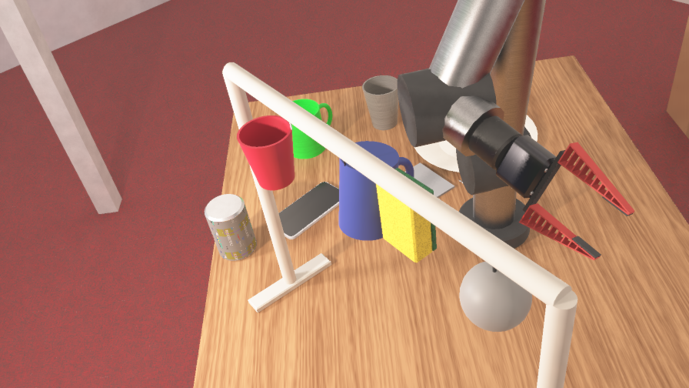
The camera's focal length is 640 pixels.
Work out how far the point at (622, 81) is from the sponge @ (406, 225). Give it in centimetres. Just the number.
238.1

How long would a straight line from the point at (459, 353) to the cup @ (383, 103) be (centimetres)? Just the number.
61.4

Range to the point at (622, 81) (centimetres)? Just the number.
269.4

What distance is the can @ (231, 227) from the camera at (centimetres)? Just the number.
114.0

The sponge @ (406, 225) is less than 50 cm from camera, true?
no

